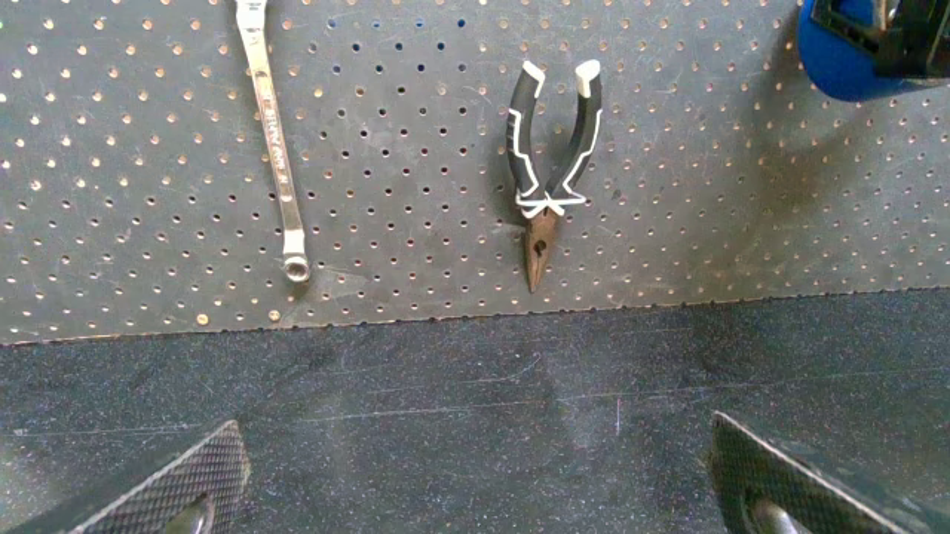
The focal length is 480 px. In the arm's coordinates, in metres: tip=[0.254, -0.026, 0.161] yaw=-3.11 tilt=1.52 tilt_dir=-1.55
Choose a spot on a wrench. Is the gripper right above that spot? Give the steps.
Wrench: pixel (291, 239)
Going straight down, the gripper lands: below the picture
Gap right in the picture ≈ -0.130 m
Gap up in the picture ≈ 0.221 m
Picture right, in the arm's axes = (cos(yaw), sin(yaw)) = (cos(-3.11), sin(-3.11)) = (-1.000, -0.032)
Picture up, in the arm's axes = (-sin(yaw), cos(yaw)) = (0.032, -1.000)
Move = gap right · picture right + gap up · picture up = -0.130 · (-1.000, -0.032) + 0.221 · (0.032, -1.000) = (0.137, -0.217) m
Target = tip + move = (0.254, -0.026) + (0.137, -0.217) = (0.391, -0.243) m
Length of the move = √(0.137² + (-0.217)²) = 0.257 m
Lined up (within 0.02 m)? 0.257 ≥ 0.02, so no
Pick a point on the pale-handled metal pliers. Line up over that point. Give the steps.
Pale-handled metal pliers: pixel (542, 200)
Going straight down, the gripper lands: below the picture
Gap right in the picture ≈ 0.038 m
Gap up in the picture ≈ 0.233 m
Picture right, in the arm's axes = (cos(yaw), sin(yaw)) = (cos(-3.11), sin(-3.11)) = (-1.000, -0.032)
Picture up, in the arm's axes = (-sin(yaw), cos(yaw)) = (0.032, -1.000)
Move = gap right · picture right + gap up · picture up = 0.038 · (-1.000, -0.032) + 0.233 · (0.032, -1.000) = (-0.031, -0.234) m
Target = tip + move = (0.254, -0.026) + (-0.031, -0.234) = (0.223, -0.260) m
Length of the move = √((-0.031)² + (-0.234)²) = 0.236 m
Already lined up (within 0.02 m)? 0.236 ≥ 0.02, so no
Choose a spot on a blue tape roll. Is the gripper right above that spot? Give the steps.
Blue tape roll: pixel (839, 67)
Going straight down, the gripper lands: below the picture
Gap right in the picture ≈ 0.210 m
Gap up in the picture ≈ 0.256 m
Picture right, in the arm's axes = (cos(yaw), sin(yaw)) = (cos(-3.11), sin(-3.11)) = (-1.000, -0.032)
Picture up, in the arm's axes = (-sin(yaw), cos(yaw)) = (0.032, -1.000)
Move = gap right · picture right + gap up · picture up = 0.210 · (-1.000, -0.032) + 0.256 · (0.032, -1.000) = (-0.202, -0.263) m
Target = tip + move = (0.254, -0.026) + (-0.202, -0.263) = (0.052, -0.289) m
Length of the move = √((-0.202)² + (-0.263)²) = 0.332 m
Lined up (within 0.02 m)? 0.332 ≥ 0.02, so no
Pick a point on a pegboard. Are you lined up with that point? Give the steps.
Pegboard: pixel (760, 186)
Going straight down, the gripper lands: below the picture
Gap right in the picture ≈ 0.206 m
Gap up in the picture ≈ 0.289 m
Picture right, in the arm's axes = (cos(yaw), sin(yaw)) = (cos(-3.11), sin(-3.11)) = (-1.000, -0.032)
Picture up, in the arm's axes = (-sin(yaw), cos(yaw)) = (0.032, -1.000)
Move = gap right · picture right + gap up · picture up = 0.206 · (-1.000, -0.032) + 0.289 · (0.032, -1.000) = (-0.197, -0.296) m
Target = tip + move = (0.254, -0.026) + (-0.197, -0.296) = (0.057, -0.322) m
Length of the move = √((-0.197)² + (-0.296)²) = 0.356 m
Lined up (within 0.02 m)? 0.356 ≥ 0.02, so no
